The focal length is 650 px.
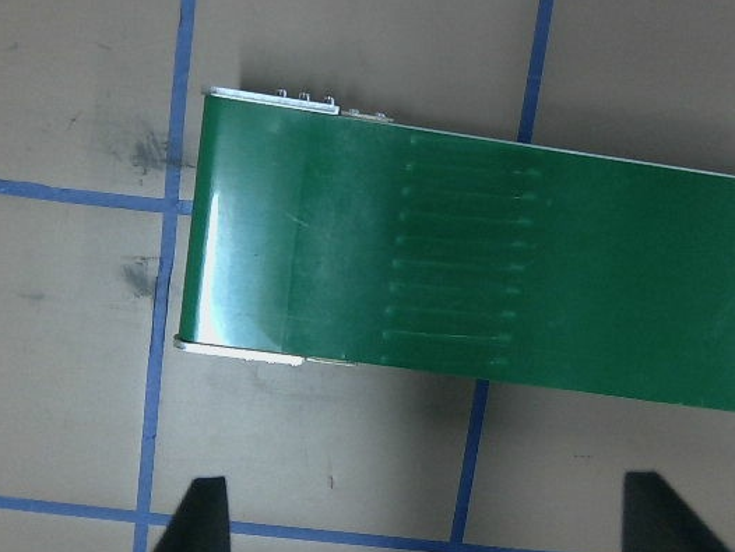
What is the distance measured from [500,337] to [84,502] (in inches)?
13.23

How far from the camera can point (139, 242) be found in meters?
0.460

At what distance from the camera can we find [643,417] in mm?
497

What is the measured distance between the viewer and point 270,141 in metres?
0.383

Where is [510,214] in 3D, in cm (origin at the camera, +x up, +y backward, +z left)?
(3.8, -39.5, -8.8)

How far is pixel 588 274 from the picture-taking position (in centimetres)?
40.3

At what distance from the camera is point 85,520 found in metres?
0.497

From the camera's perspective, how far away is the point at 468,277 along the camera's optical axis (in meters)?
0.401

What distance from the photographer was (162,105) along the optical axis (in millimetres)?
444

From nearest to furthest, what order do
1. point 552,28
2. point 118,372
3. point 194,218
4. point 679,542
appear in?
point 679,542, point 194,218, point 552,28, point 118,372

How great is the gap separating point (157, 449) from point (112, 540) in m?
0.082

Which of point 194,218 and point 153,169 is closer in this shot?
point 194,218

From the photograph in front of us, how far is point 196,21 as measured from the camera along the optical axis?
1.424 feet

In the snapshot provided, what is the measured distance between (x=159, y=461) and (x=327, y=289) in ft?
0.675

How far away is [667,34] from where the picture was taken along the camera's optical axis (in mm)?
446

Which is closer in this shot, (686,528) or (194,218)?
(686,528)

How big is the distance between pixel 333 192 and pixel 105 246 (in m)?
0.182

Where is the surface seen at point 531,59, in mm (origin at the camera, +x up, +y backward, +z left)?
(152, -446, -115)

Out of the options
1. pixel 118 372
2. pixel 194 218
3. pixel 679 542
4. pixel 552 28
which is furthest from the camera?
pixel 118 372

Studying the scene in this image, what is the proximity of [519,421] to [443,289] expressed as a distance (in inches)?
6.03

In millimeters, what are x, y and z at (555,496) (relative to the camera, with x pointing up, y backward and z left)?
(-171, -507, -146)

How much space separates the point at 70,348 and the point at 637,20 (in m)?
0.467

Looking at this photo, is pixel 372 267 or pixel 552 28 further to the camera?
pixel 552 28
